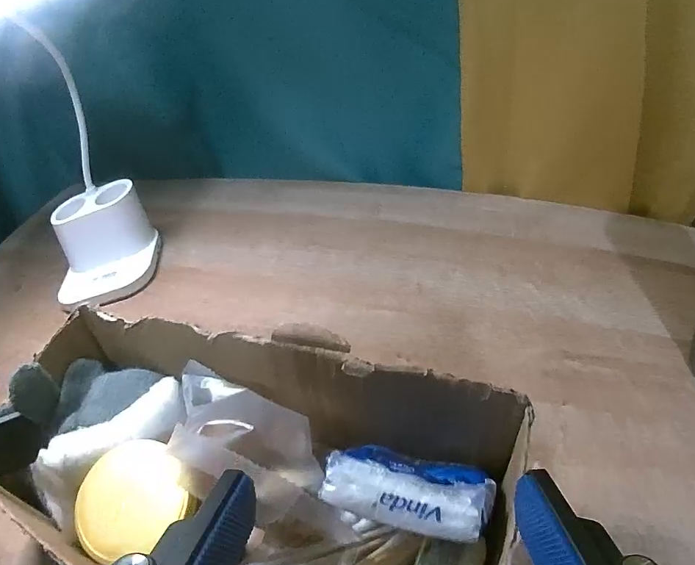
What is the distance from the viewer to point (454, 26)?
12.88 inches

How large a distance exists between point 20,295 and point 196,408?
0.383 metres

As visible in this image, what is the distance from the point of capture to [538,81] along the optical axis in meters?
0.326

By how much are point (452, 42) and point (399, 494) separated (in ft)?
1.146

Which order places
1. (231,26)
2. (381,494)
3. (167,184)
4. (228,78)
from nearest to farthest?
(381,494)
(231,26)
(228,78)
(167,184)

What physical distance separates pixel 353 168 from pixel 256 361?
12.11 inches

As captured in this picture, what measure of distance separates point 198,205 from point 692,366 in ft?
1.604

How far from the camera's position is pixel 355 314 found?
31.3cm

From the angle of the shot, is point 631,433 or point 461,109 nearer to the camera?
point 631,433

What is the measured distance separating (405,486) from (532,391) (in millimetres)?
140

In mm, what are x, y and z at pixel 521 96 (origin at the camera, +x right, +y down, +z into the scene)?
(143, -164, 343)

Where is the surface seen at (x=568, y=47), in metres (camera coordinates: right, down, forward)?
(0.165, -0.193, 0.292)

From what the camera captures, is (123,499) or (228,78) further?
(228,78)

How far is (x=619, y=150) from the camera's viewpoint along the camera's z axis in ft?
1.104

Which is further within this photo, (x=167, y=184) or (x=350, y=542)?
(x=167, y=184)

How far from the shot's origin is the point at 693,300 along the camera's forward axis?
0.276m

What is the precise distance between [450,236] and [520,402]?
9.29 inches

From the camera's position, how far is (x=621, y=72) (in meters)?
0.284

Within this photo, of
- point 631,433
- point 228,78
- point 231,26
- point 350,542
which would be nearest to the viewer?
point 350,542

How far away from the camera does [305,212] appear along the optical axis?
0.438 meters

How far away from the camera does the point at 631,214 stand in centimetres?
38.0

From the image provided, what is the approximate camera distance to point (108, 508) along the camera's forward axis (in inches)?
5.73

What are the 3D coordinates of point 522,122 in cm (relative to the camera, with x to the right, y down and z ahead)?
(14.9, -14.6, 36.0)
